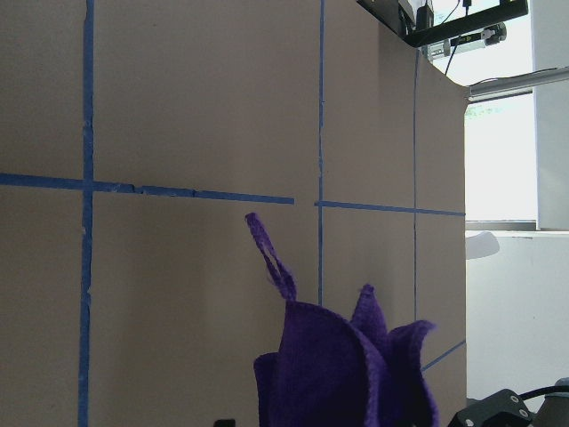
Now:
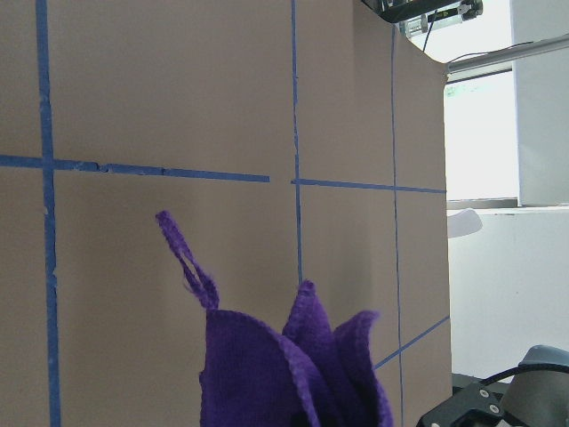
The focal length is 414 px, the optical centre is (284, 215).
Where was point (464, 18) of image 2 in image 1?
[487, 43]
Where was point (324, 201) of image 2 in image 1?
[346, 223]
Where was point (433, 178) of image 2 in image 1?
[452, 200]
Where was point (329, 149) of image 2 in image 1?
[352, 171]
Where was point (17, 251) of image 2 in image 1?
[55, 269]
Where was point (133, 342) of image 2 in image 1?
[159, 360]
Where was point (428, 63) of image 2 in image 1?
[451, 86]
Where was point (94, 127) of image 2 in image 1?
[132, 150]
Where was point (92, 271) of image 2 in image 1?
[124, 290]
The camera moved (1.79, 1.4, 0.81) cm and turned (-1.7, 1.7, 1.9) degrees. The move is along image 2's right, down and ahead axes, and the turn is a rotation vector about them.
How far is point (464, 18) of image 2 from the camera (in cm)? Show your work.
In image 1: (487, 43)
Lens distortion: small
Without the rotation = (487, 43) rotated by (1.7, -1.7, -1.9) degrees = (469, 24)
Disparity in y = 24 − 18 = 6 px, too small to triangulate
Depth ≈ 124.4 cm
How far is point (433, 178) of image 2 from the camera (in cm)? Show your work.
In image 1: (452, 200)
Lens distortion: small
Without the rotation = (452, 200) rotated by (1.7, -1.7, -1.9) degrees = (437, 183)
Disparity in y = 183 − 178 = 5 px, too small to triangulate
Depth ≈ 124.1 cm
